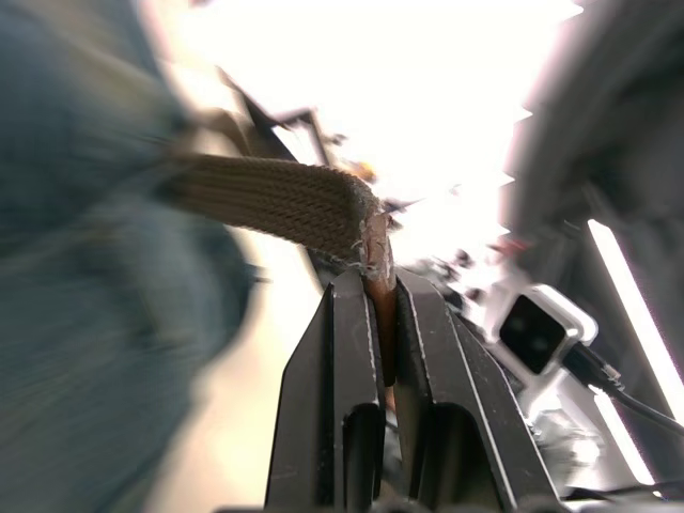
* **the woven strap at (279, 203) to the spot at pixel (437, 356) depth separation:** 4 centimeters
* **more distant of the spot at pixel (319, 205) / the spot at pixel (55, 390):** the spot at pixel (55, 390)
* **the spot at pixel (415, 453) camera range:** 6 centimeters
